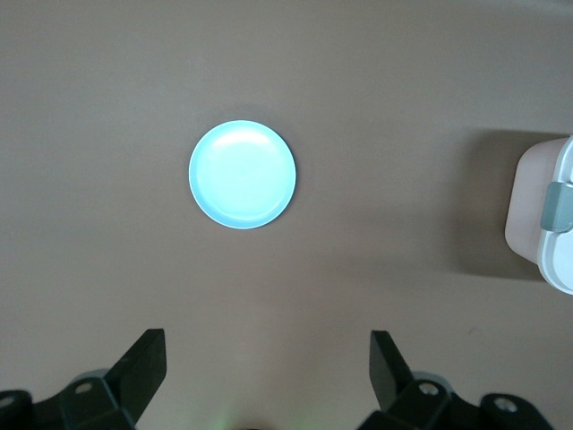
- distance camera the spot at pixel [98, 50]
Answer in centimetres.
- 58.8 cm
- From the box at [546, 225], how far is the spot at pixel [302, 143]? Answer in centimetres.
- 37.7 cm
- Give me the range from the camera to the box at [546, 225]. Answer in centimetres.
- 45.6 cm
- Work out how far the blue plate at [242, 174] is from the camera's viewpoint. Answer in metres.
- 0.608 m
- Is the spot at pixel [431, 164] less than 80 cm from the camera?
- yes
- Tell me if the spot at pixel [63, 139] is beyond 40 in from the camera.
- no
